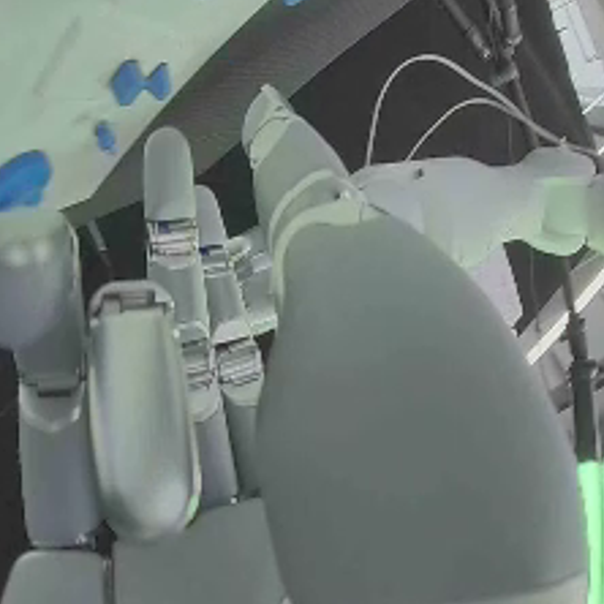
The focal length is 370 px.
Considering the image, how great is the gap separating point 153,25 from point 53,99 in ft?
0.244

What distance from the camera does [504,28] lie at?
0.589 m

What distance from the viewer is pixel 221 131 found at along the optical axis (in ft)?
2.025

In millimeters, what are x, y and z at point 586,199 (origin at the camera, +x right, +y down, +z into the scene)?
(381, -105, 400)

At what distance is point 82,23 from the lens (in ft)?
0.493

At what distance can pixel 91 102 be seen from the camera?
0.222 meters

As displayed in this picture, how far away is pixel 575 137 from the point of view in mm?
1272

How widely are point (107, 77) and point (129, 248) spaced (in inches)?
31.84

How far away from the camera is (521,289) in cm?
119.7

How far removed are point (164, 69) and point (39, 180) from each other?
4.59 inches

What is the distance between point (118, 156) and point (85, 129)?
108mm

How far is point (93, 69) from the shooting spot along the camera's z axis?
0.192 meters

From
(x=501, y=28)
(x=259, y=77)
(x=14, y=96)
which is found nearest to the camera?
(x=14, y=96)

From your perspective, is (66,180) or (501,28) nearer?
(66,180)

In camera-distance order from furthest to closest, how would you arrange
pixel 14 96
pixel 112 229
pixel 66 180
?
1. pixel 112 229
2. pixel 66 180
3. pixel 14 96

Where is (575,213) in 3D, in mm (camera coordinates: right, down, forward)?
(370, -91, 412)

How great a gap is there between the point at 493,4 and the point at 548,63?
3.023 feet

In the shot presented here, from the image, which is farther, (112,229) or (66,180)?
(112,229)

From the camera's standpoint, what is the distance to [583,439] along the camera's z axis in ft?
1.750

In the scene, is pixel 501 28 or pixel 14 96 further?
pixel 501 28

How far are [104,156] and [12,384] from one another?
0.650 m

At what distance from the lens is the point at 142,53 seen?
216mm

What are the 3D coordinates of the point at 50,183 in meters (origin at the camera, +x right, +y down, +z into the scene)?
(-0.229, -0.083, 0.283)
